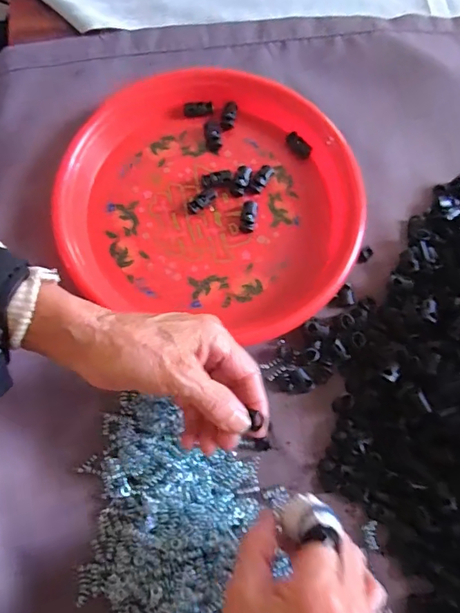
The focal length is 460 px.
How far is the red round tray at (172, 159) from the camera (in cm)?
40.4
